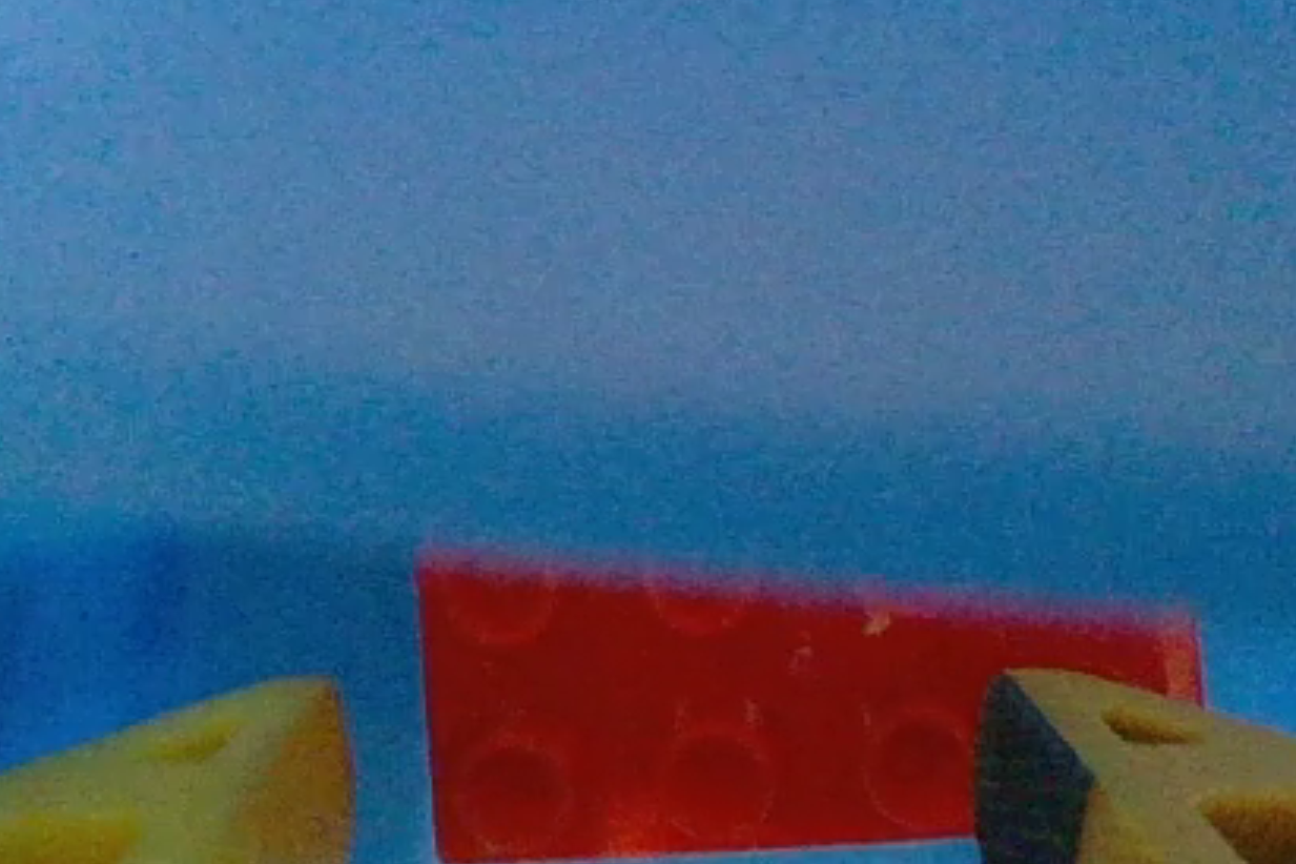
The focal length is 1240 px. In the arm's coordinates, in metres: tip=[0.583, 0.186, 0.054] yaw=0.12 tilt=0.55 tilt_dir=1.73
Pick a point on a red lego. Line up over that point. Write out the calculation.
Red lego: at (619, 714)
Spot straight below the gripper: (666, 718)
Gap right in the image ≈ -0.004 m
Gap up in the image ≈ 0.000 m
Image right, in the arm's axes = (cos(yaw), sin(yaw)) = (cos(0.12), sin(0.12)) = (0.993, 0.120)
Image up, in the arm's axes = (-sin(yaw), cos(yaw)) = (-0.120, 0.993)
Move = gap right × image right + gap up × image up = -0.004 × (0.993, 0.120) + 0.000 × (-0.120, 0.993) = (-0.004, 0.000) m
Target = tip + move = (0.583, 0.186) + (-0.004, 0.000) = (0.579, 0.186) m
Distance to move = √((-0.004)² + 0.000²) = 0.004 m
Lined up to begin with (within 0.02 m)? 0.004 < 0.02, so yes
